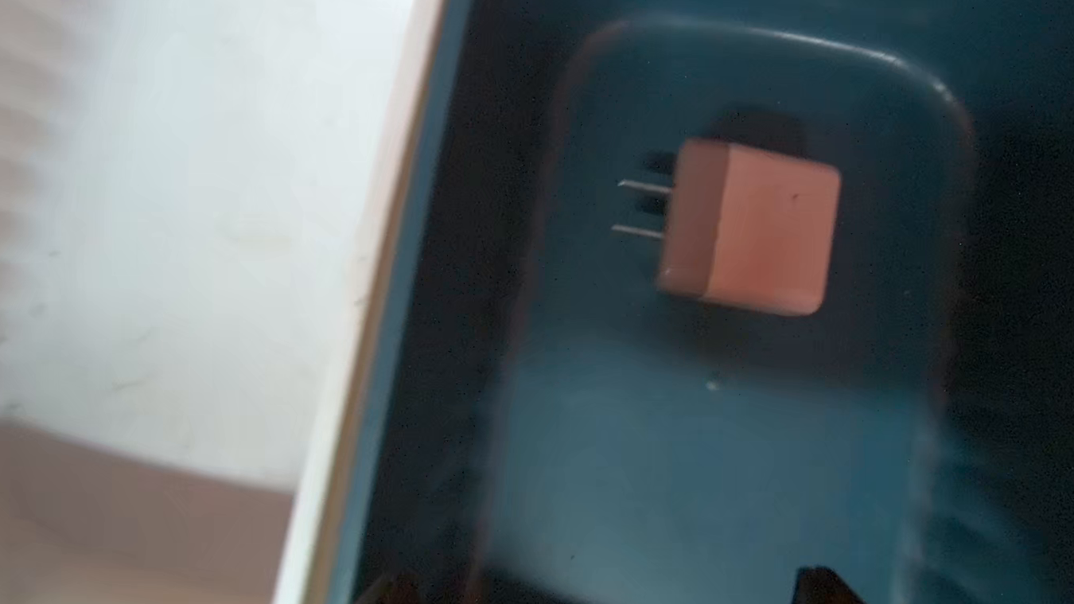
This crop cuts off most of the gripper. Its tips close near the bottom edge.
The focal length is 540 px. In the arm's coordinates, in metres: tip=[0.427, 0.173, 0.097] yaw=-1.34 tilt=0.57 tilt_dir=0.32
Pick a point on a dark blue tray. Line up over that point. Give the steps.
Dark blue tray: at (683, 492)
Spot straight below the gripper: (621, 492)
Error right in the image ≈ 0.021 m
Error up in the image ≈ 0.000 m
Image right, in the arm's axes = (cos(yaw), sin(yaw)) = (cos(-1.34), sin(-1.34)) = (0.229, -0.973)
Image up, in the arm's axes = (-sin(yaw), cos(yaw)) = (0.973, 0.229)
Move = error right × image right + error up × image up = 0.021 × (0.229, -0.973) + 0.000 × (0.973, 0.229) = (0.005, -0.020) m
Goal = tip + move = (0.427, 0.173) + (0.005, -0.020) = (0.432, 0.153) m
Length of the move = √(0.005² + (-0.020)²) = 0.021 m
Lined up before moving (within 0.02 m)? 0.021 ≥ 0.02, so no
